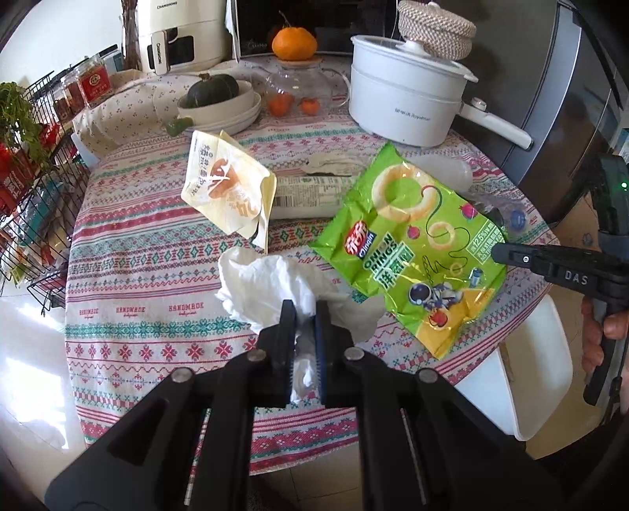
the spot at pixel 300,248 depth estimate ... 265 millimeters
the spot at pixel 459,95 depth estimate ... 292 millimeters
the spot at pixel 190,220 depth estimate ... 282 millimeters
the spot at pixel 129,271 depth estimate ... 235 millimeters
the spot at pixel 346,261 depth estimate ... 227 millimeters
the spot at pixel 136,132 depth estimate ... 433 millimeters
